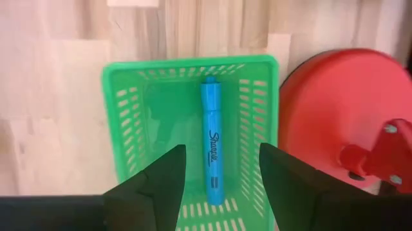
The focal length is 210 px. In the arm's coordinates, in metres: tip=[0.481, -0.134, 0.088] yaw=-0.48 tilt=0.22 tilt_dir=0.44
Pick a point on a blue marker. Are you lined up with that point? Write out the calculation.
Blue marker: at (211, 149)
Where the gripper would land: (205, 122)
Offset right in the picture ≈ 0.006 m
Offset up in the picture ≈ -0.024 m
Picture right, in the arm's axes = (cos(yaw), sin(yaw)) = (cos(-0.48), sin(-0.48)) = (0.887, -0.462)
Picture up, in the arm's axes = (-sin(yaw), cos(yaw)) = (0.462, 0.887)
Move = offset right · picture right + offset up · picture up = 0.006 · (0.887, -0.462) + (-0.024) · (0.462, 0.887) = (-0.006, -0.024) m
Target = tip + move = (0.481, -0.134) + (-0.006, -0.024) = (0.475, -0.158) m
Length of the move = √((-0.006)² + (-0.024)²) = 0.025 m
Lined up (within 0.02 m)? 0.025 ≥ 0.02, so no
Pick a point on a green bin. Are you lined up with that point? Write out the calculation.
Green bin: at (125, 115)
Where the gripper would land: (205, 122)
Offset right in the picture ≈ -0.061 m
Offset up in the picture ≈ 0.012 m
Picture right, in the arm's axes = (cos(yaw), sin(yaw)) = (cos(-0.48), sin(-0.48)) = (0.887, -0.462)
Picture up, in the arm's axes = (-sin(yaw), cos(yaw)) = (0.462, 0.887)
Move = offset right · picture right + offset up · picture up = -0.061 · (0.887, -0.462) + 0.012 · (0.462, 0.887) = (-0.049, 0.039) m
Target = tip + move = (0.481, -0.134) + (-0.049, 0.039) = (0.432, -0.095) m
Length of the move = √((-0.049)² + 0.039²) = 0.063 m
Lined up (within 0.02 m)? 0.063 ≥ 0.02, so no
